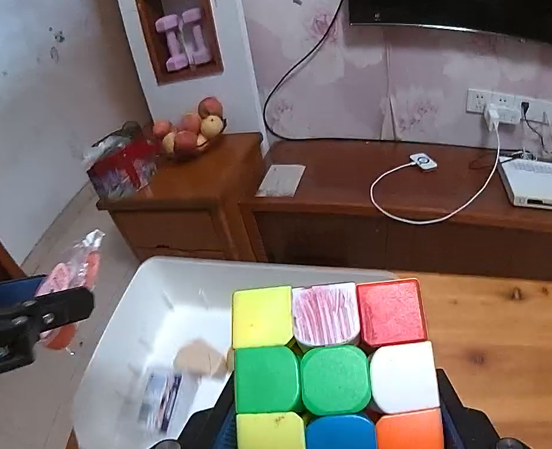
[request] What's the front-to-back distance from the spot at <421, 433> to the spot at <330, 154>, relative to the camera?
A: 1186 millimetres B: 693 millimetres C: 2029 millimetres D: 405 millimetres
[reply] A
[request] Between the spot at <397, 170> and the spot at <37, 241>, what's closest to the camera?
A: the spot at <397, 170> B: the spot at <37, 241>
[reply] A
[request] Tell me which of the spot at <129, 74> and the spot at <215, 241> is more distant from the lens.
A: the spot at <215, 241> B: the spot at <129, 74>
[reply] B
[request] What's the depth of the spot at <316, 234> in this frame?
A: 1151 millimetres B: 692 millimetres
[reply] A
